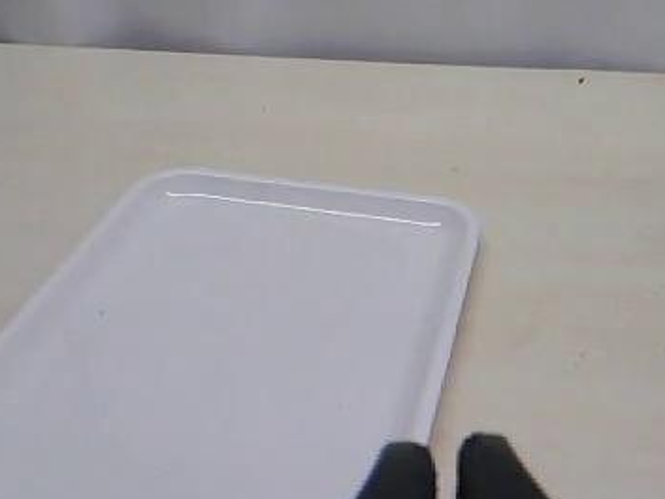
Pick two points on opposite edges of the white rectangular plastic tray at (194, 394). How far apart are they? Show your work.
Actual size ≈ 18.6 cm
Opposite edges: (1, 335), (436, 405)
Apparent size = √((436 - 1)² + (405 - 335)²) = 441 px
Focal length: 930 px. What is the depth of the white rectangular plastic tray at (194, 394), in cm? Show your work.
Distance from the camera = focal length · actual size / apparent size = 930 · 18.6 / 441 = 39.2 cm
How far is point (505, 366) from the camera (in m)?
0.390
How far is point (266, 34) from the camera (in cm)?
66.0
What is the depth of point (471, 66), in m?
0.655
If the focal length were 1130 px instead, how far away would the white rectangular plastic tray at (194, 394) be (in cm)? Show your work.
Distance from the camera = focal length · actual size / apparent size = 1130 · 18.6 / 441 = 47.7 cm
